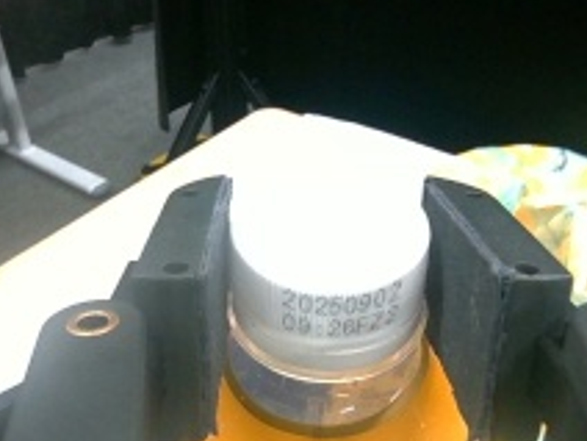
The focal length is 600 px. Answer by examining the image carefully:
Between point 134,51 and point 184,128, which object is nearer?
point 184,128

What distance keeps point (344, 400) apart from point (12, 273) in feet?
1.482

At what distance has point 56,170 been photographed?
1770 mm

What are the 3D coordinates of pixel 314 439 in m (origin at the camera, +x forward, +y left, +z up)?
(0.090, -0.003, -0.033)

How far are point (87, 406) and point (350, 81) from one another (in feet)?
4.891

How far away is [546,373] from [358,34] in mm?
1429

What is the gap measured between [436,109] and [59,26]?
1.712m

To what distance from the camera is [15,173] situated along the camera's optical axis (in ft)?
5.971

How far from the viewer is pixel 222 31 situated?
157.2cm

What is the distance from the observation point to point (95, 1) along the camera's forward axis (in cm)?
251.6

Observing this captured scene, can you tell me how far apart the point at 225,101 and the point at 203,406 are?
1.665 m

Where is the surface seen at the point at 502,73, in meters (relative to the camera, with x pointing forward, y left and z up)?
(1.233, -0.424, 0.297)

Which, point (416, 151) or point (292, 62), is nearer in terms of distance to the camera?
point (416, 151)

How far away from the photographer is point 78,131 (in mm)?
2018

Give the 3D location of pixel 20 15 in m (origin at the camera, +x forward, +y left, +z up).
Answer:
(2.255, 1.019, 0.764)

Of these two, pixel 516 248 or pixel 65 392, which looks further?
pixel 516 248

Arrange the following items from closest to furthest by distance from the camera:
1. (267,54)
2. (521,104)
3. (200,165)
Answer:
(200,165) < (521,104) < (267,54)

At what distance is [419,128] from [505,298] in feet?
4.563

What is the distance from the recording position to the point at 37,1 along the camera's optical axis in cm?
229.5

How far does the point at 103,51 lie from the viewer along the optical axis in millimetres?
2597

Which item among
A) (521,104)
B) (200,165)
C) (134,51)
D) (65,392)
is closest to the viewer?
(65,392)

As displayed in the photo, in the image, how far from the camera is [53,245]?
504mm

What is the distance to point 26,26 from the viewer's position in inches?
89.95
